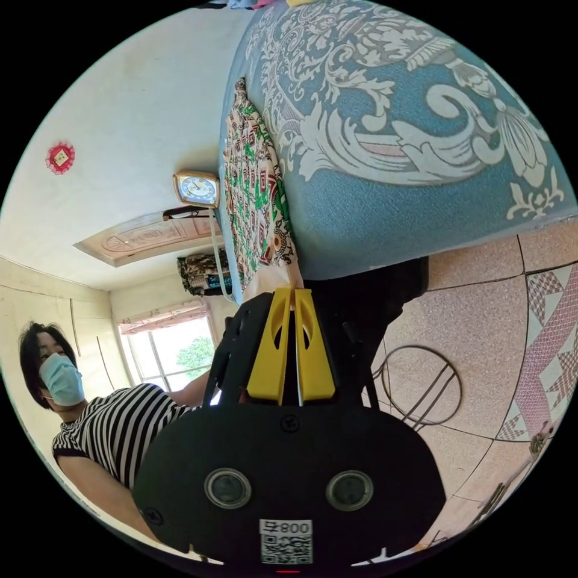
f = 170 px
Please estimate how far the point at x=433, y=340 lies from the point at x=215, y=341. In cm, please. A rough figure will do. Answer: Roughly 386 cm.
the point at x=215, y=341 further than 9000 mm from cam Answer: No.
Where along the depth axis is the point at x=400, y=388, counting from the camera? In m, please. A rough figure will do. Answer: Roughly 0.74 m.
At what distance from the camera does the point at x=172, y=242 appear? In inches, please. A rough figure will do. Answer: Roughly 86 in.
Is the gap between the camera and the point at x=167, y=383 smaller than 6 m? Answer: Yes.
